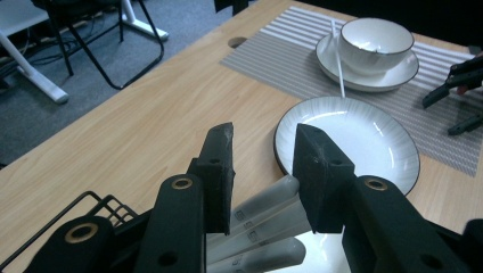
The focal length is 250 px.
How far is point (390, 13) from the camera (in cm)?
124.5
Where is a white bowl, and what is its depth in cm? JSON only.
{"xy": [376, 41], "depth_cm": 45.3}
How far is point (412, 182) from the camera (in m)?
0.284
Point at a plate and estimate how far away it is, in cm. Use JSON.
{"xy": [371, 138], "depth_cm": 35.4}
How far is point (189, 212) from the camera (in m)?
0.060
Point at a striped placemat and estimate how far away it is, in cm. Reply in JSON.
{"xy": [273, 58], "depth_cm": 50.6}
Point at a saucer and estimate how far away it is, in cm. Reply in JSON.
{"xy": [386, 82], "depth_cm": 43.3}
